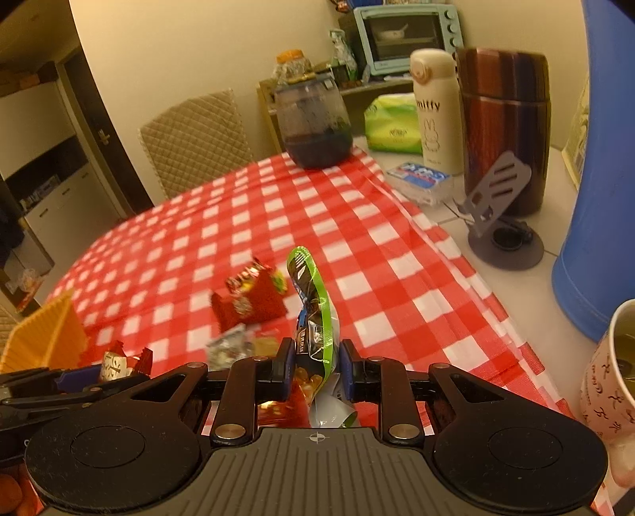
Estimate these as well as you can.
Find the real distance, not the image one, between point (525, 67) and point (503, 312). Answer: Best guess: 24.8 cm.
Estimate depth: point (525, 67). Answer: It's roughly 18.6 cm from the lens.
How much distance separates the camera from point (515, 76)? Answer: The depth is 19.7 cm.
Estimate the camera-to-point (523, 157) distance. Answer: Maybe 25.1 cm.
